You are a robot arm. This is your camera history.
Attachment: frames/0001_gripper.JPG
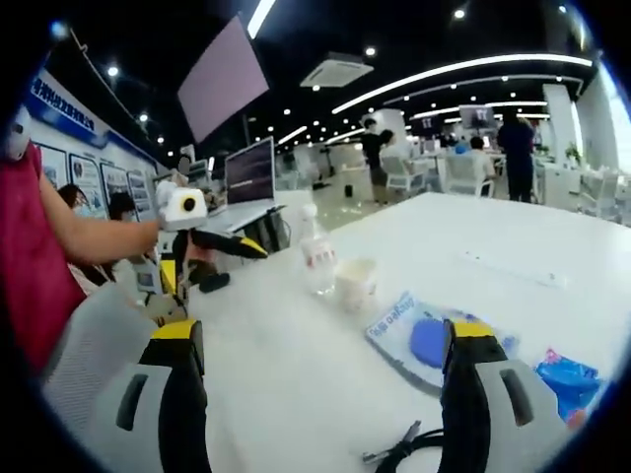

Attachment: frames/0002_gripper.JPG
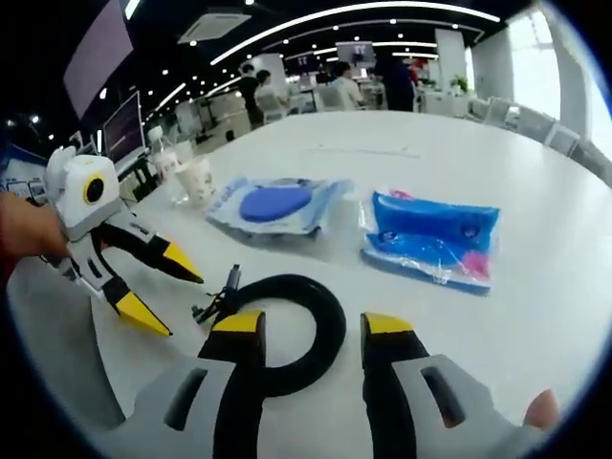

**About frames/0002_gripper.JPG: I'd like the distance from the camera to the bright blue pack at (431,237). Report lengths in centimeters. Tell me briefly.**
That's 16.4 centimetres.

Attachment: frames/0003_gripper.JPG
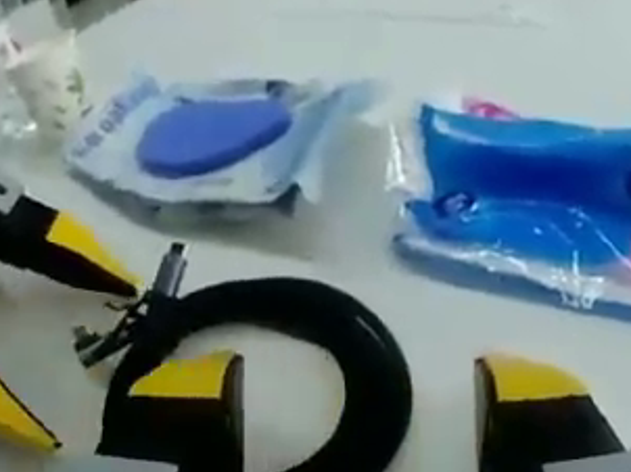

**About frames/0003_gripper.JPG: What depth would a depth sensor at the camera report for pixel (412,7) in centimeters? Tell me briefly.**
39.3 centimetres, roughly.

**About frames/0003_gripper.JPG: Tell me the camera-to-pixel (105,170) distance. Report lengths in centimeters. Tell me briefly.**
Approximately 26.1 centimetres.

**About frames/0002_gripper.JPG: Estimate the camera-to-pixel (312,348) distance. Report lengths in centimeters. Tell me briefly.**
Looks like 12.2 centimetres.

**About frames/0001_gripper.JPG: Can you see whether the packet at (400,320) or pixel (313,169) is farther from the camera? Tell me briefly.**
My answer is pixel (313,169).

